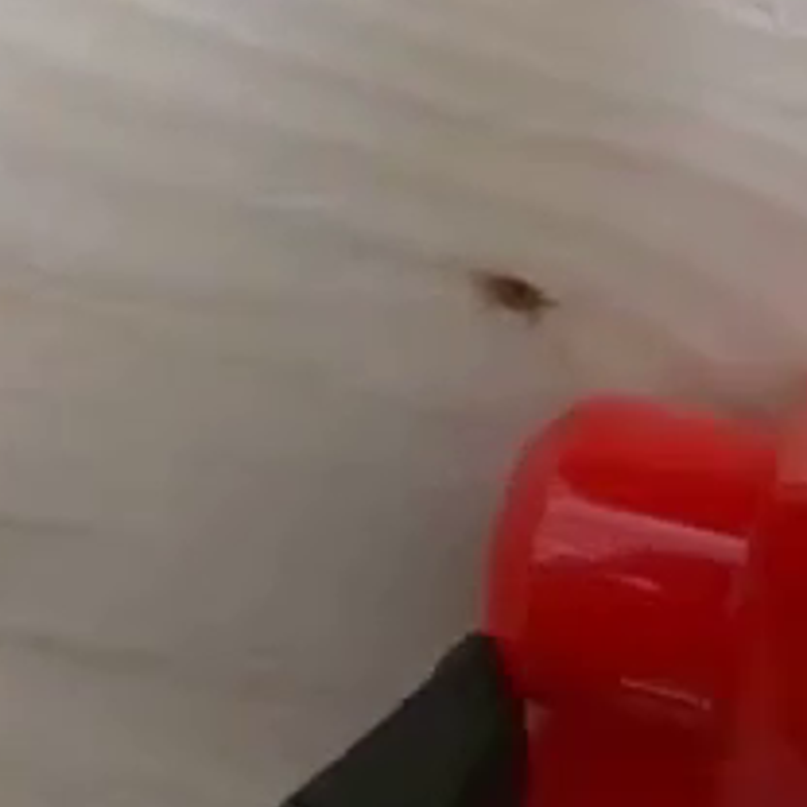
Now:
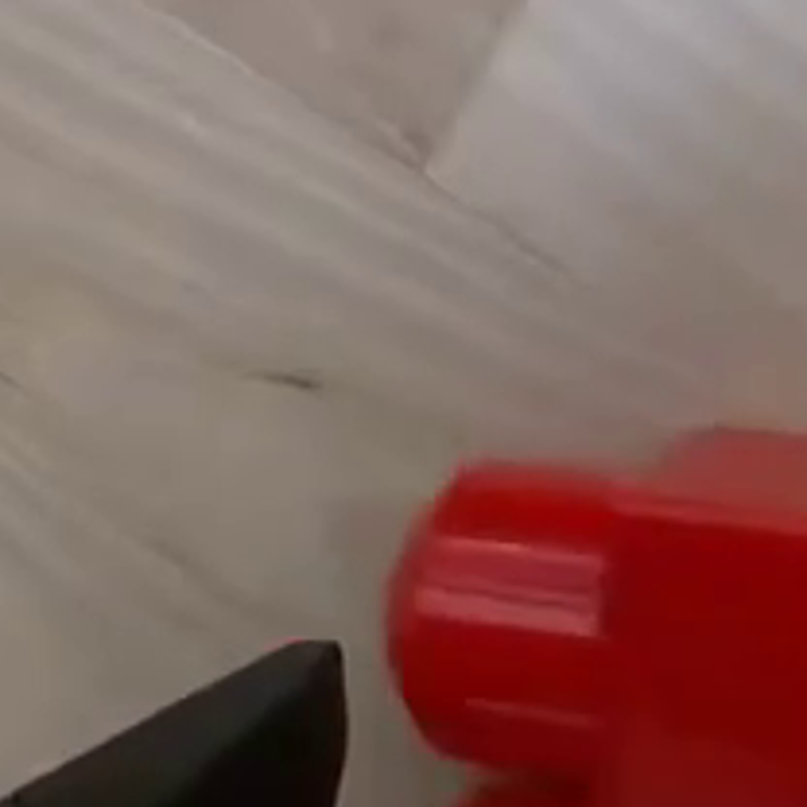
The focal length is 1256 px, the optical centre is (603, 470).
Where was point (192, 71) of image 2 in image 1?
out of view
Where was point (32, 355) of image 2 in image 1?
out of view
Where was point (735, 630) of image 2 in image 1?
moved
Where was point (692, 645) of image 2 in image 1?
moved
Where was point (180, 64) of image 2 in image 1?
out of view
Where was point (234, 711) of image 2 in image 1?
on the gripper
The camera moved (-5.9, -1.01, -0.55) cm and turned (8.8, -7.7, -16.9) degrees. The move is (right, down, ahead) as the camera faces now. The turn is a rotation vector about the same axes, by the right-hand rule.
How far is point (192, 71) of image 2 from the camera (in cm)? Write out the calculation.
In image 1: out of view, so can't triangulate
Estimated depth ≈ 12.0 cm
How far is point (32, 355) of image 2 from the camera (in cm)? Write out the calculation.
In image 1: out of view, so can't triangulate
Estimated depth ≈ 12.9 cm
